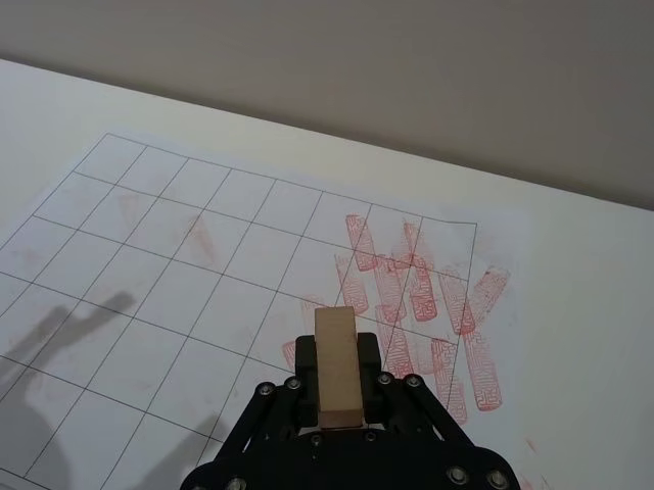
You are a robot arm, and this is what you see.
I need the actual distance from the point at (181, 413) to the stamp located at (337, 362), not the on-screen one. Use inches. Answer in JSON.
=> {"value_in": 3.3}
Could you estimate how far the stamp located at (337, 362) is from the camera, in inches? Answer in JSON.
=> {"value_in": 6.3}
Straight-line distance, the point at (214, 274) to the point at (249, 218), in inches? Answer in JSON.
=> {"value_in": 1.4}
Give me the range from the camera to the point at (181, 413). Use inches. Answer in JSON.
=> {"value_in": 7.4}
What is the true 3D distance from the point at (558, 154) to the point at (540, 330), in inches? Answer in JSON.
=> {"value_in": 4.6}
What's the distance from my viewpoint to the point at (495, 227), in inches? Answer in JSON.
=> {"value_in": 8.7}
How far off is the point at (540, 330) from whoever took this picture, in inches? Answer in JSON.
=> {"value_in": 7.7}
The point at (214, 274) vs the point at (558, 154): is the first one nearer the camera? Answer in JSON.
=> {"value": true}
